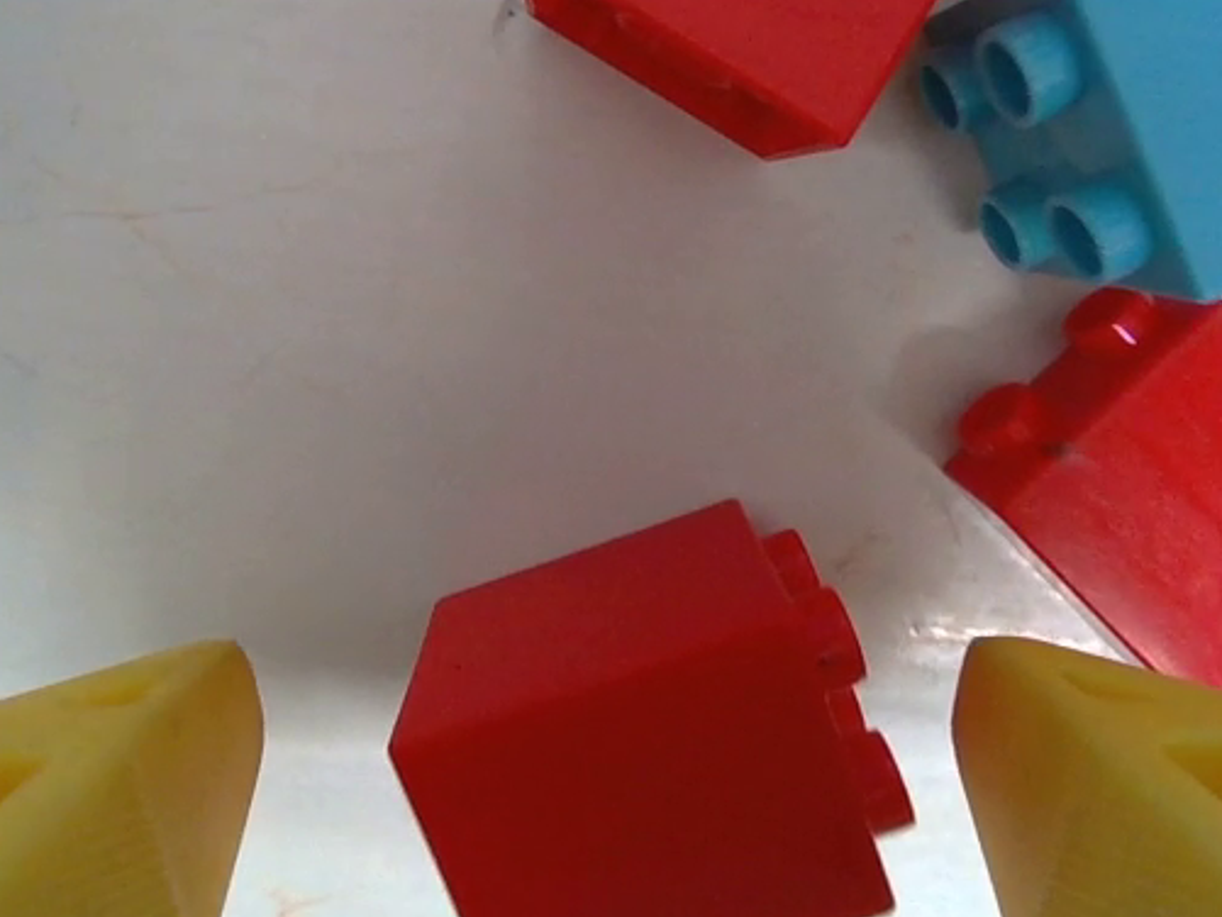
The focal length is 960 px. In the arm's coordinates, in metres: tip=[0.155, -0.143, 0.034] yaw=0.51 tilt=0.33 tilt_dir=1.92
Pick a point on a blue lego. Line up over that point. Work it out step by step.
Blue lego: at (1159, 96)
Going straight down, the gripper lands at: (605, 689)
Error right in the image ≈ 0.044 m
Error up in the image ≈ 0.054 m
Image right, in the arm's axes = (cos(yaw), sin(yaw)) = (cos(0.51), sin(0.51)) = (0.873, 0.488)
Image up, in the arm's axes = (-sin(yaw), cos(yaw)) = (-0.488, 0.873)
Move = error right * image right + error up * image up = 0.044 * (0.873, 0.488) + 0.054 * (-0.488, 0.873) = (0.012, 0.069) m
Target = tip + move = (0.155, -0.143) + (0.012, 0.069) = (0.167, -0.074) m
Distance to move = sqrt(0.012^2 + 0.069^2) = 0.070 m
Lined up before moving (within 0.02 m)? 0.070 >= 0.02, so no
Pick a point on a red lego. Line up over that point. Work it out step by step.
Red lego: at (1169, 469)
Going straight down, the gripper lands at: (605, 689)
Error right in the image ≈ 0.059 m
Error up in the image ≈ 0.019 m
Image right, in the arm's axes = (cos(yaw), sin(yaw)) = (cos(0.51), sin(0.51)) = (0.873, 0.488)
Image up, in the arm's axes = (-sin(yaw), cos(yaw)) = (-0.488, 0.873)
Move = error right * image right + error up * image up = 0.059 * (0.873, 0.488) + 0.019 * (-0.488, 0.873) = (0.042, 0.045) m
Target = tip + move = (0.155, -0.143) + (0.042, 0.045) = (0.197, -0.098) m
Distance to move = sqrt(0.042^2 + 0.045^2) = 0.062 m
Lined up before moving (within 0.02 m)? 0.062 >= 0.02, so no
